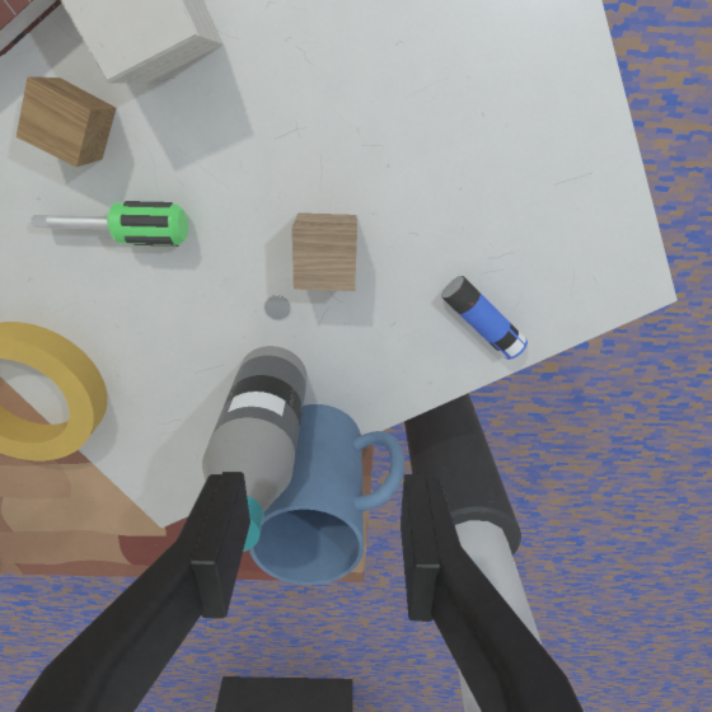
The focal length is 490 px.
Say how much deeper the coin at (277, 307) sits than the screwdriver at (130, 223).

54 millimeters

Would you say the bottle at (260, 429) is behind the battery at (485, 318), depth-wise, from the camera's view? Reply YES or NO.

NO

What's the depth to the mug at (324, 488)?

314 millimeters

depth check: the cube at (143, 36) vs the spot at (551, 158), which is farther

the spot at (551, 158)

